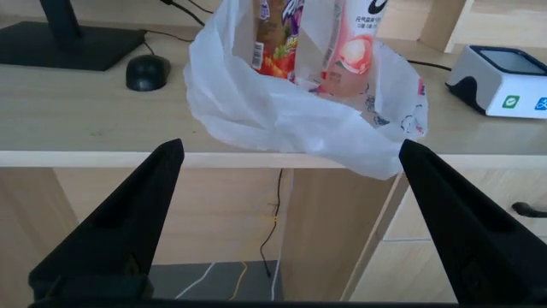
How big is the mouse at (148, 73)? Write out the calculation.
True size ≈ 5.5 cm
Opposite edges: (126, 73), (169, 73)
Apparent size = 169 - 126 = 43 px
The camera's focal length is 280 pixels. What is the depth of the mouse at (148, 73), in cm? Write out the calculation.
Distance from the camera = focal length × true size / apparent size = 280 × 5.5 / 43 = 35.8 cm
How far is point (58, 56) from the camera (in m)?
0.423
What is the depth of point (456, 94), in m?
0.435
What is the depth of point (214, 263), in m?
1.181
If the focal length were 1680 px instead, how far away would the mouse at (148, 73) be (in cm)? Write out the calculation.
Distance from the camera = focal length × true size / apparent size = 1680 × 5.5 / 43 = 214.9 cm
